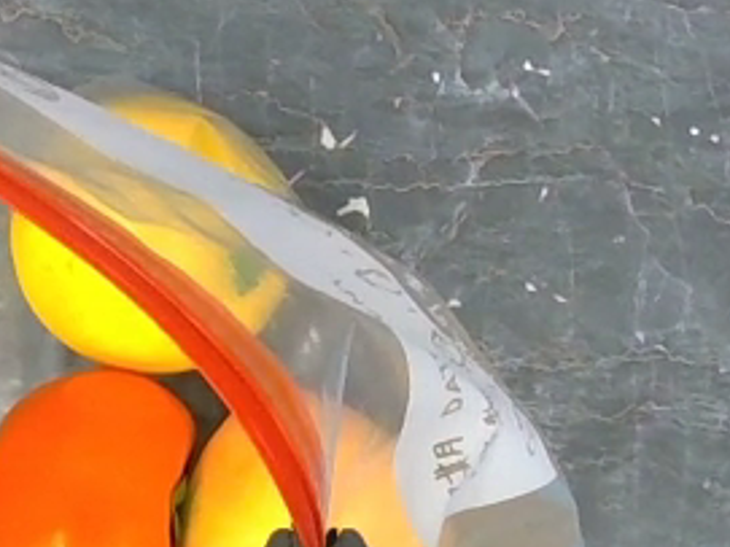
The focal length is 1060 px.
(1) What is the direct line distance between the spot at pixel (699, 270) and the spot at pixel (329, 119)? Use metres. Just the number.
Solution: 0.135
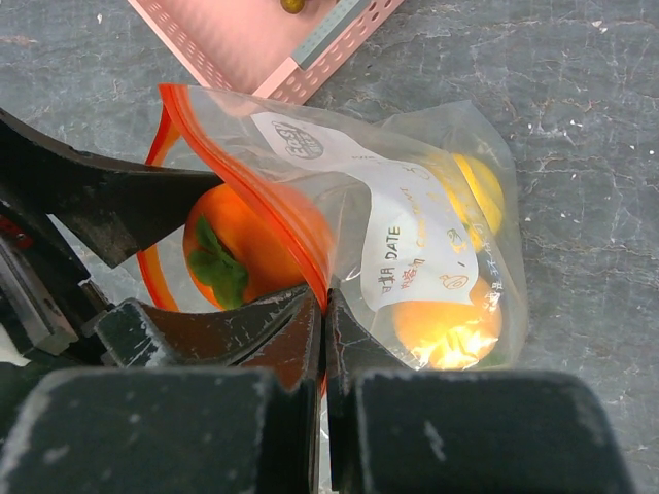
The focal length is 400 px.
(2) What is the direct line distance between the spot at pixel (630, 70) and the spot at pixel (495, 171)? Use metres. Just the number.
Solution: 0.124
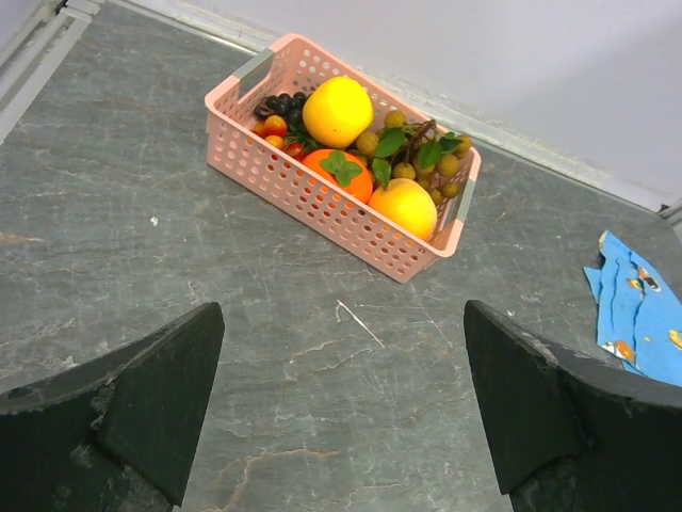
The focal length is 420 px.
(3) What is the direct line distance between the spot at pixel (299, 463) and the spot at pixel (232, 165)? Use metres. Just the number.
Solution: 0.303
